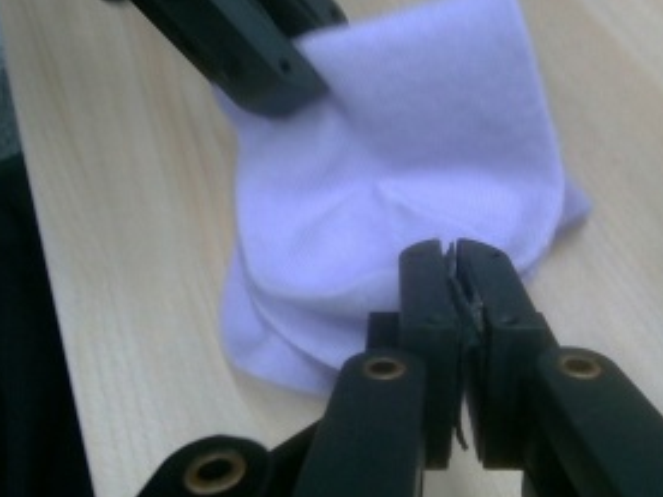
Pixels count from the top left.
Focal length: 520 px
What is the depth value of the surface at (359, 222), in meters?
about 0.111 m

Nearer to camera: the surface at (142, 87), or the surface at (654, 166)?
the surface at (654, 166)

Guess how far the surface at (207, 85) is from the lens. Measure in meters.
about 0.182 m

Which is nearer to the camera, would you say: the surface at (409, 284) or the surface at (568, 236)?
the surface at (409, 284)

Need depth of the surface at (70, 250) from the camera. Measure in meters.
about 0.167 m

